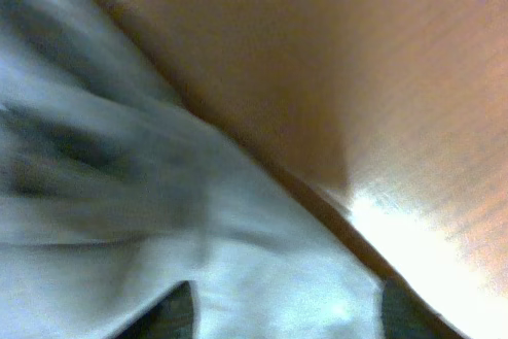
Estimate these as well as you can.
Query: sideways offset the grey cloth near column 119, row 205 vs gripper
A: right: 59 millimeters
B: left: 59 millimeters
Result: B
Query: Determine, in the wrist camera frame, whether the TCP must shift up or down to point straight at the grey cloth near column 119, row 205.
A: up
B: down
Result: A
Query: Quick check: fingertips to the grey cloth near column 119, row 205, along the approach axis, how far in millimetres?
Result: 33 millimeters.
